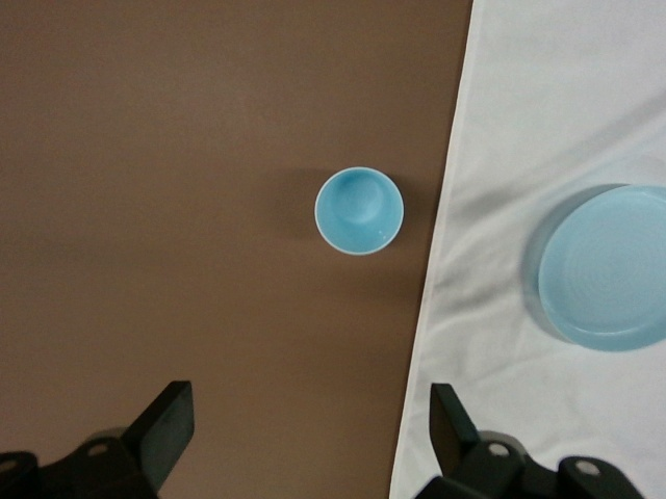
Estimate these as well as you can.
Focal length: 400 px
Straight-line range from the fingertips to the blue plate at x=614, y=266: 41.3 cm.
